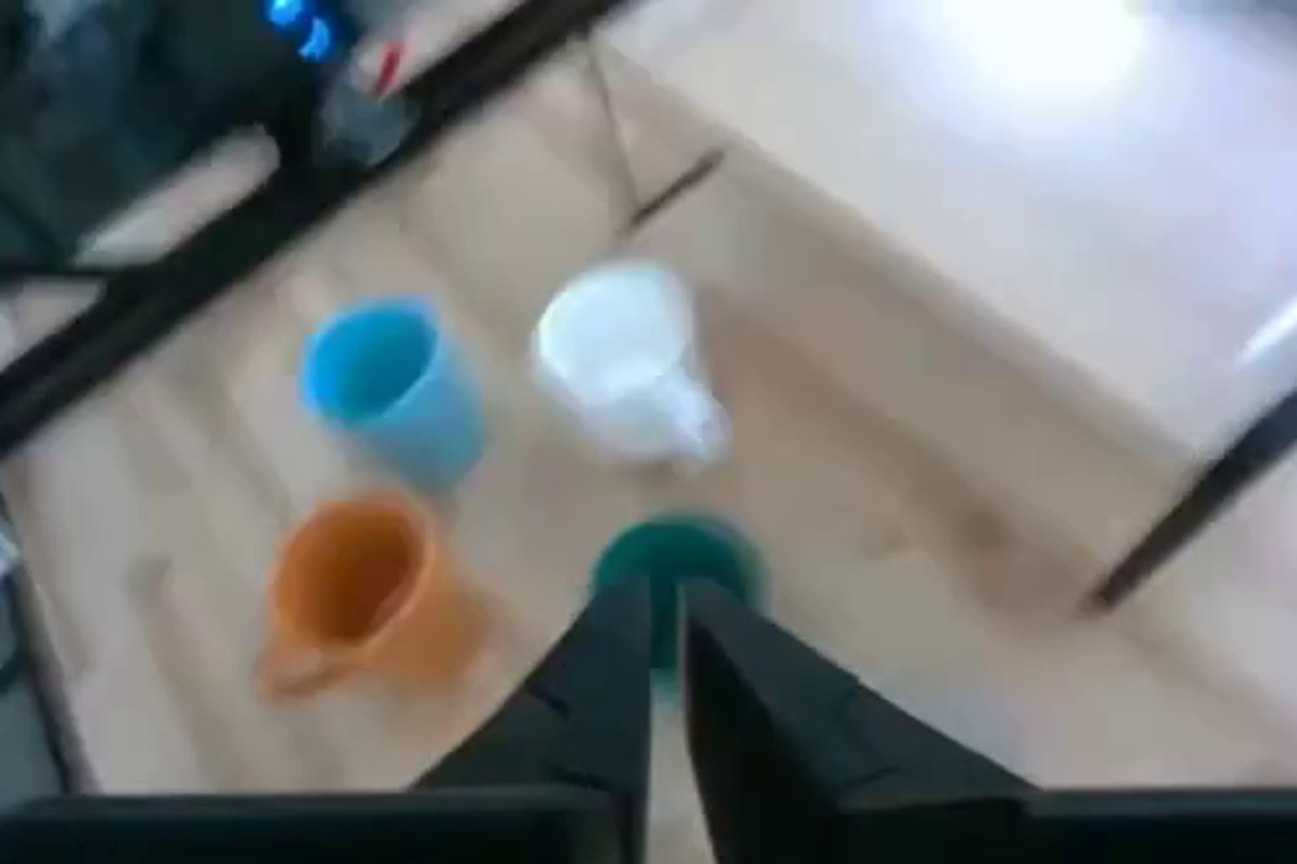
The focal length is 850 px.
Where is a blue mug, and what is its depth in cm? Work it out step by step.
Location: (384, 377)
Edge pixels: (342, 313), (452, 487)
Span in the image = √((452 − 342)² + (487 − 313)²) = 206 px
Physical span ≈ 12.6 cm
Depth = focal length × physical span / span in the image = 850 × 12.6 / 206 = 52.0 cm
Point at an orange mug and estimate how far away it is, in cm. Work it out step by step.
Location: (413, 604)
Edge pixels: (270, 602), (465, 584)
Span in the image = √((465 − 270)² + (602 − 584)²) = 196 px
Physical span ≈ 10.0 cm
Depth = focal length × physical span / span in the image = 850 × 10.0 / 196 = 43.4 cm
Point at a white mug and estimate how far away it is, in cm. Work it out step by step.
Location: (617, 356)
Edge pixels: (593, 268), (650, 461)
Span in the image = √((650 − 593)² + (461 − 268)²) = 201 px
Physical span ≈ 11.5 cm
Depth = focal length × physical span / span in the image = 850 × 11.5 / 201 = 48.6 cm
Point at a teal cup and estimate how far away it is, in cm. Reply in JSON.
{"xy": [679, 549], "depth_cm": 38.8}
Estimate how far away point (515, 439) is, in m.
0.544
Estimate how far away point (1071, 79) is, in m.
0.393
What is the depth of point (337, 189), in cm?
69.9
